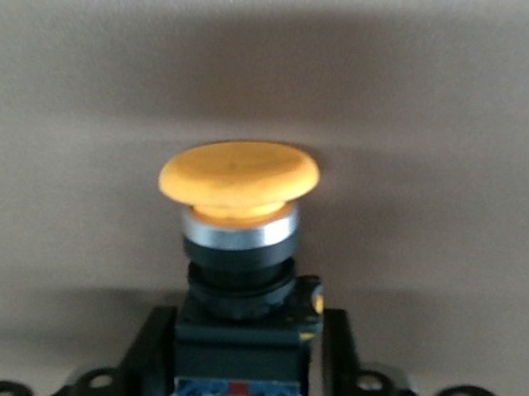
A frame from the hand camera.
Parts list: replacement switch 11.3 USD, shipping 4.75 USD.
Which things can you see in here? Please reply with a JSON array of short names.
["yellow push button", "black gripper", "grey surface"]

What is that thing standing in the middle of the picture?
a yellow mushroom-style push button

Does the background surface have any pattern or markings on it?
It has no clear pattern, just a plain greyish surface with soft, darker shadowy bands.

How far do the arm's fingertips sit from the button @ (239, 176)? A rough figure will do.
6 cm

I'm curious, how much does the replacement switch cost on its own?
The replacement switch costs 11.3 USD.

